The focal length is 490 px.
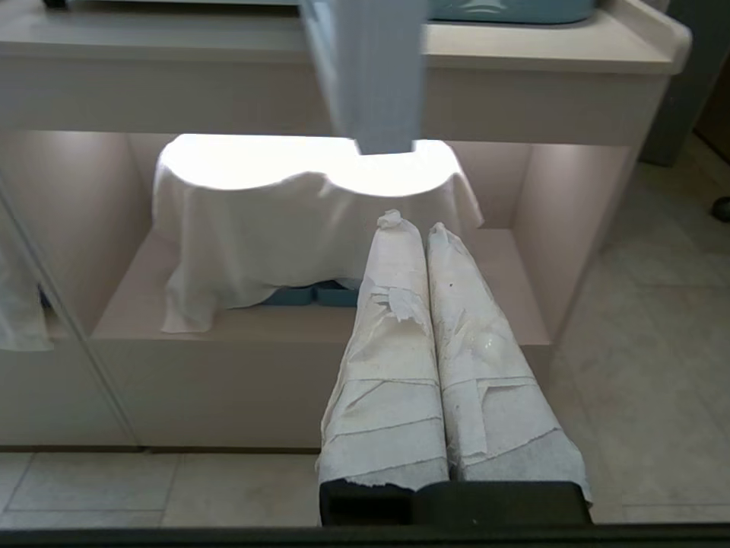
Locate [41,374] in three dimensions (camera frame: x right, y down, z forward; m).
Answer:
(-0.598, 0.187, 0.930)

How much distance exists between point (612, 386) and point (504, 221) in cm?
56.0

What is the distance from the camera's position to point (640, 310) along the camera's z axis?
1.47 meters

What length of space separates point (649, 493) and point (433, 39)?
107.8 cm

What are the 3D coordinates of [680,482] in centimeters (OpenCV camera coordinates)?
(72.7, 47.8, 110.4)

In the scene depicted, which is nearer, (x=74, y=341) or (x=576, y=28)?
(x=576, y=28)

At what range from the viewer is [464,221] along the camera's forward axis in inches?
34.32

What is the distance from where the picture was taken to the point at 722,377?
131.2 centimetres

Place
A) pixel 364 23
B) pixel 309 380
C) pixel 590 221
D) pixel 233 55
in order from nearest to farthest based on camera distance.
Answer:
pixel 364 23 < pixel 233 55 < pixel 590 221 < pixel 309 380

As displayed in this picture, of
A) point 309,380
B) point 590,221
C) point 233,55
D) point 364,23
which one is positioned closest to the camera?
point 364,23

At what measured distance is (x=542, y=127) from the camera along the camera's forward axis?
0.59 meters

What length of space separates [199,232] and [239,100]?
30.9cm

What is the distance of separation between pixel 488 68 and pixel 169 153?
21.46 inches

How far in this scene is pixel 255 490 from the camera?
1.07 metres

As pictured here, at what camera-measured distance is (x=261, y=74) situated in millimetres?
551

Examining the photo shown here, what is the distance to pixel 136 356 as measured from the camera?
89.6 centimetres

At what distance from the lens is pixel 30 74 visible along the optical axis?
0.56 metres

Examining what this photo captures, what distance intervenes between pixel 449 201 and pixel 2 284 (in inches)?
29.78

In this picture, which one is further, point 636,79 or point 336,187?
point 336,187

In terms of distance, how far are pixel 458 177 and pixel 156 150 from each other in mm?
613

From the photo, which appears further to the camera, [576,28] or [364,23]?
[576,28]

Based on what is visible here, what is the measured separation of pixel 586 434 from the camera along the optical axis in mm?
1182

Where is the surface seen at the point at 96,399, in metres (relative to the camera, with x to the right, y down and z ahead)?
(-0.527, 0.246, 0.985)
